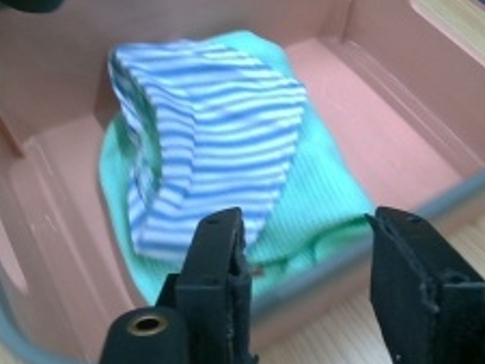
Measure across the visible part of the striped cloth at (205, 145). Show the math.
Physical size ≈ 8.3 cm
Edges: (135, 155), (297, 134)
Size in the image = √((297 - 135)² + (155 - 134)²) = 163 px
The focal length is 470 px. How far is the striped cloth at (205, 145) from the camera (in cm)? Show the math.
Depth = focal length × physical size / size in the image = 470 × 8.3 / 163 = 23.9 cm
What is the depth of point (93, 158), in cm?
26.4
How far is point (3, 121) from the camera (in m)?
0.241
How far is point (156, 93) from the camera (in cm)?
23.7
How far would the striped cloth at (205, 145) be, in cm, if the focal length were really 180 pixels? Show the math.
Depth = focal length × physical size / size in the image = 180 × 8.3 / 163 = 9.2 cm
